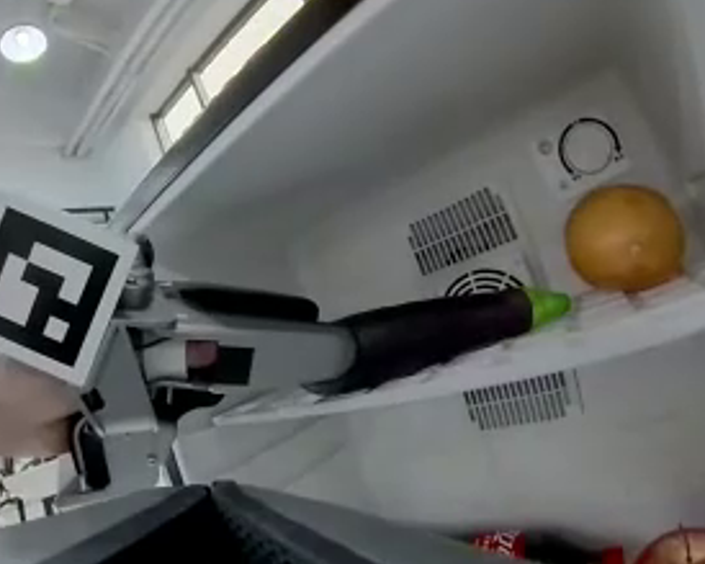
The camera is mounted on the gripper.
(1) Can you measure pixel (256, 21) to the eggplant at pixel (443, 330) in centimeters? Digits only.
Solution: 450.0
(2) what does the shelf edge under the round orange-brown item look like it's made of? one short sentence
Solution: It looks like pale plastic or glass.
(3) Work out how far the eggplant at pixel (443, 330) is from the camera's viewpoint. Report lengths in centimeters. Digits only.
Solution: 22.7
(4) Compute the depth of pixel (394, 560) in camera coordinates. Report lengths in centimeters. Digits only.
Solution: 6.7
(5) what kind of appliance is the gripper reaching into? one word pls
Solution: Fridge
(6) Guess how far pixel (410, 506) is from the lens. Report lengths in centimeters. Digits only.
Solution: 39.2
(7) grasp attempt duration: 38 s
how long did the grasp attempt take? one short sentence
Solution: The grasp attempt took 38 s.
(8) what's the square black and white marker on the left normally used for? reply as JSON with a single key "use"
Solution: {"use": "visual tracking and pose estimation by a camera"}
